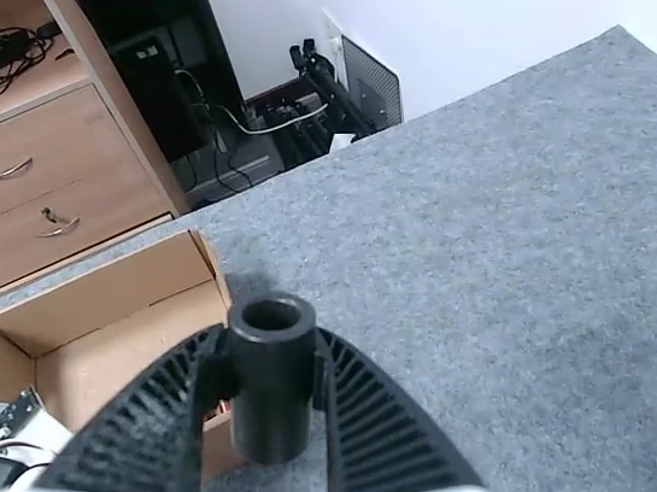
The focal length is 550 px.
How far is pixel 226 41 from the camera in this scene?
1.377 meters

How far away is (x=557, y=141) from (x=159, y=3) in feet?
3.525

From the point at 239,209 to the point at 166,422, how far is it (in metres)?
0.463

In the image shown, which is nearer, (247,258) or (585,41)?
(247,258)

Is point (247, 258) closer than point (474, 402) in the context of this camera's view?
No

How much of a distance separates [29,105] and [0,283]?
0.488m

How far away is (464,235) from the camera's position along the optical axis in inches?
18.23

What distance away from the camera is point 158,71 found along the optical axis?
1.327 m

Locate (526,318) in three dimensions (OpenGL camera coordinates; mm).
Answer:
(143, -53, -405)

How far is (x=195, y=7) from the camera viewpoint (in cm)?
129.8

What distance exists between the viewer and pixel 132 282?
18.23 inches

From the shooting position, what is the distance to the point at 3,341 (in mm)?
451

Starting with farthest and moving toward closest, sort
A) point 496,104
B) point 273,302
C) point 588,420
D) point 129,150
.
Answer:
point 129,150 → point 496,104 → point 588,420 → point 273,302

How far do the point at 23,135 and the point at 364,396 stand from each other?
3.989ft

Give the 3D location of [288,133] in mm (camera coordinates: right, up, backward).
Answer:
(-104, 295, -1431)

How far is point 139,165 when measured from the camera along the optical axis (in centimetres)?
124.6

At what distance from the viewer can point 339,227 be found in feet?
1.645

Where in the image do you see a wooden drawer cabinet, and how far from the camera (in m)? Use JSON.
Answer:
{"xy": [33, 199], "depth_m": 1.207}

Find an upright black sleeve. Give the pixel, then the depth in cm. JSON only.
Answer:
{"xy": [274, 404], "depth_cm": 12.4}
